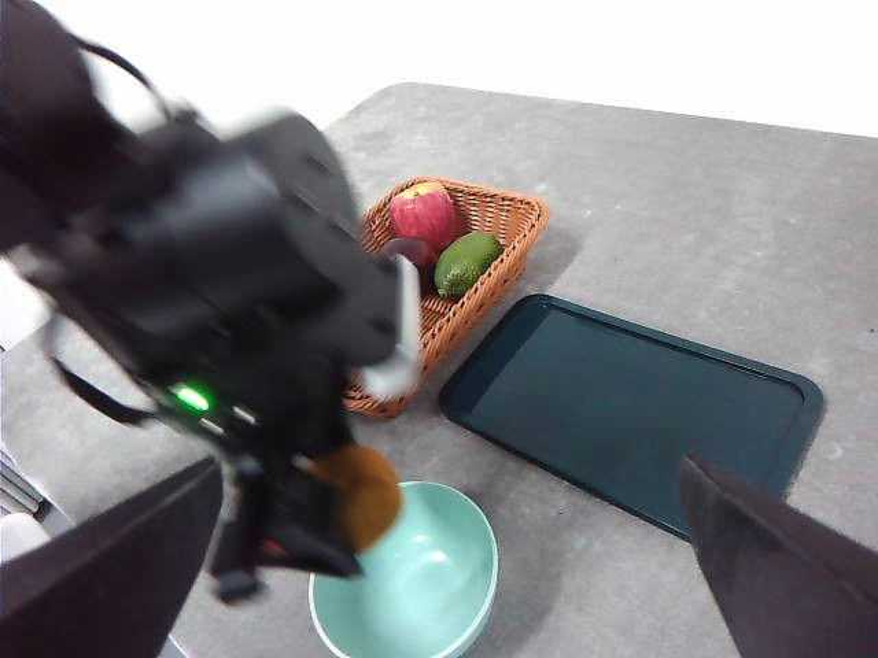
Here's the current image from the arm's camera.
On which side, left or right, of the fingers is the dark teal tray at (601, 398)?
right
How far the fingers are from the small green light at (187, 394)? I need it in centimetres.
15.6 centimetres
How far from the camera would you say the dark teal tray at (601, 398) is? I need it in centimetres.
50.2 centimetres
